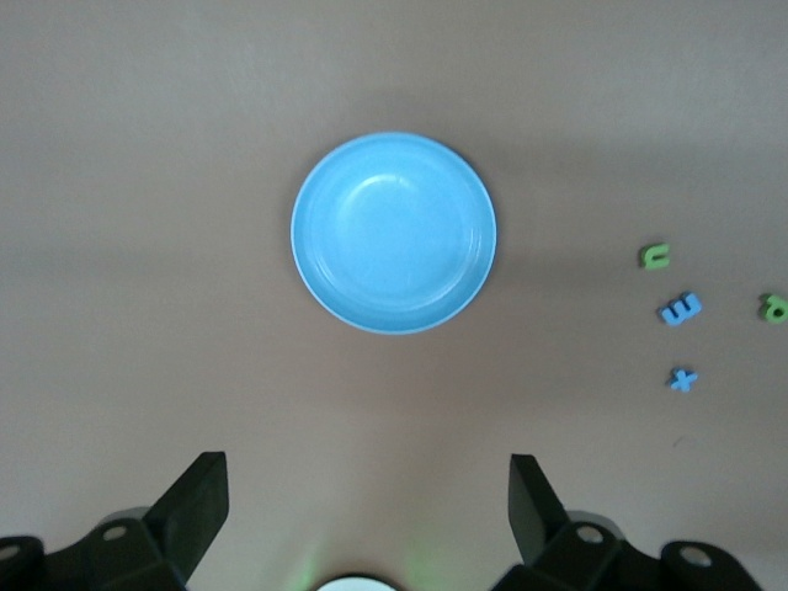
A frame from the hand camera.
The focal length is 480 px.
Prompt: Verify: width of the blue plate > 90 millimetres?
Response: Yes.

